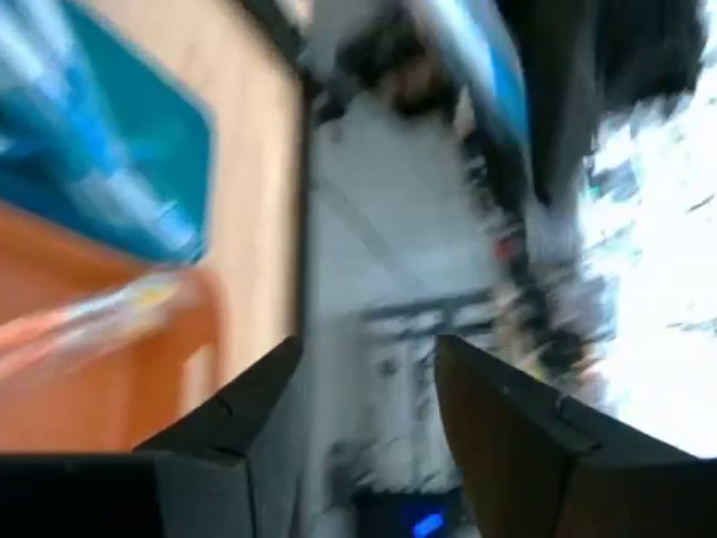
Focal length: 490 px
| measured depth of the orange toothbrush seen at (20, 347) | 22.5 centimeters |
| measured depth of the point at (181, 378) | 30.6 centimeters |
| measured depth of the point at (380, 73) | 21.0 centimeters |
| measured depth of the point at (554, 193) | 14.5 centimeters |
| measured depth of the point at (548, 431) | 6.4 centimeters |
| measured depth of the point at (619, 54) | 15.8 centimeters |
